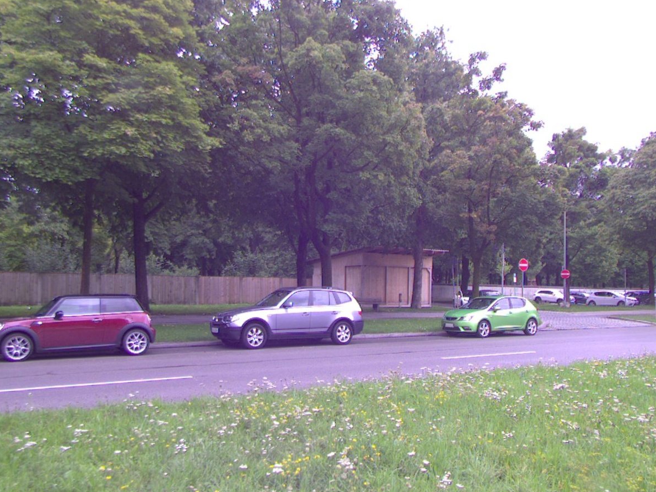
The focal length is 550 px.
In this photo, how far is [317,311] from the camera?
15.4 m

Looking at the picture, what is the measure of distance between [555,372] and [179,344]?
9973 mm

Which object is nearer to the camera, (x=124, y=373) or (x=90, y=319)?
(x=124, y=373)

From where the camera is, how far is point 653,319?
27736mm

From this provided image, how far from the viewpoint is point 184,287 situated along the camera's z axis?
115ft

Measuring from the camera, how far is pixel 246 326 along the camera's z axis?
14292 millimetres

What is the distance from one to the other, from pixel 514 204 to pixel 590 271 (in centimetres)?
6006

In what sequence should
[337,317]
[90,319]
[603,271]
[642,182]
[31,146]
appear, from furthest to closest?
[603,271] > [642,182] > [337,317] > [31,146] > [90,319]

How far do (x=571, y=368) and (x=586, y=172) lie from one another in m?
41.4

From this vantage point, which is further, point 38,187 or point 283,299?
point 38,187

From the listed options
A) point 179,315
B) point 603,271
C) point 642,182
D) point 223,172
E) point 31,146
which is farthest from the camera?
point 603,271

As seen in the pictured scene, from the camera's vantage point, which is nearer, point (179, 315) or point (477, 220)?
point (179, 315)

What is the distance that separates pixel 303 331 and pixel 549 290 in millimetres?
52320

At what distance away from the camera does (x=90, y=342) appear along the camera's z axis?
12.3 m

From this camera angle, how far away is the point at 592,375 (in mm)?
7226

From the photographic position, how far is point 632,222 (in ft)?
120

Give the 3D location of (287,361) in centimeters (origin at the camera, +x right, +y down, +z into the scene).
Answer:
(-81, 218, 1054)

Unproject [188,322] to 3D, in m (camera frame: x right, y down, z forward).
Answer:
(-4.78, 2.50, 18.38)

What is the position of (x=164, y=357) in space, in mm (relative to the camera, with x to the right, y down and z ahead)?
(-3421, 2223, 11192)

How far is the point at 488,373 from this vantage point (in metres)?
7.56

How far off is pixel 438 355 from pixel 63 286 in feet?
87.0

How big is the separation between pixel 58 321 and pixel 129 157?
416 centimetres

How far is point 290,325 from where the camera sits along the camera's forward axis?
48.9 feet
